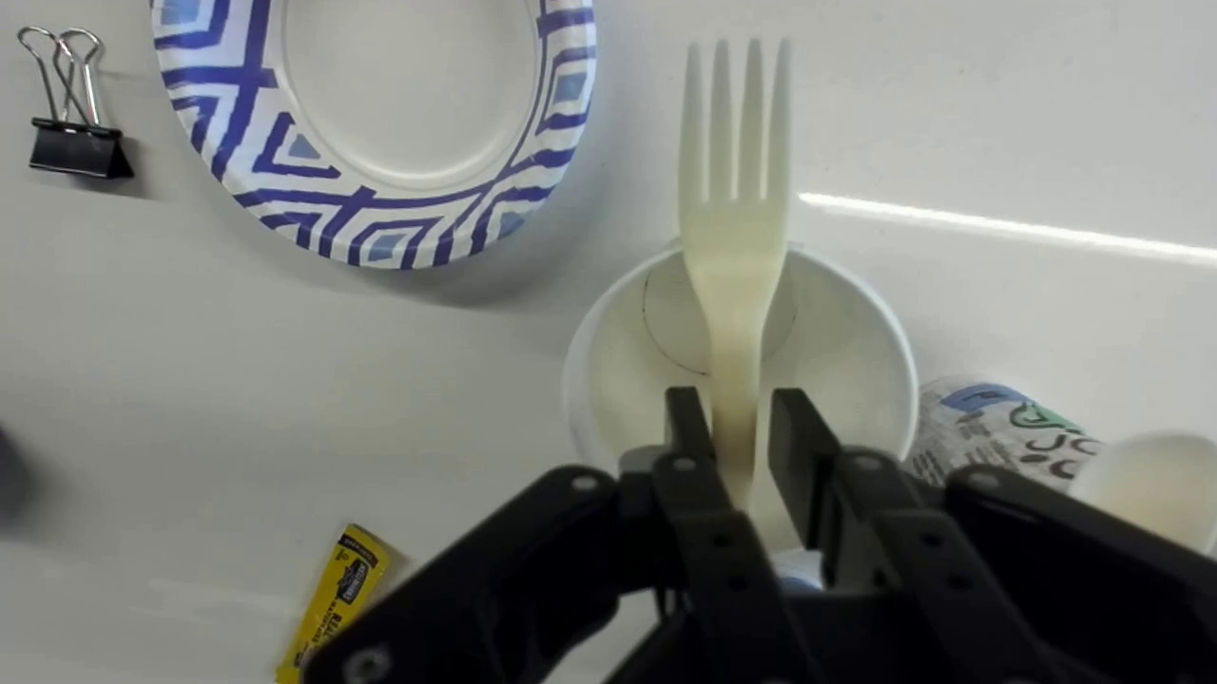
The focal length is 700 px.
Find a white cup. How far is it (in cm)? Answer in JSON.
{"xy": [851, 324], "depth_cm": 18.2}
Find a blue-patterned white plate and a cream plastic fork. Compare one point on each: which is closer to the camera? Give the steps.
Blue-patterned white plate: pixel (382, 115), depth ≈ 26.8 cm
Cream plastic fork: pixel (733, 210), depth ≈ 15.0 cm
Compare the depths: 15.0 < 26.8
Closer to the camera: cream plastic fork
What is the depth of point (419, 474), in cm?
32.2
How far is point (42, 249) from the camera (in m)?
0.31
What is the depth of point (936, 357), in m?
0.28
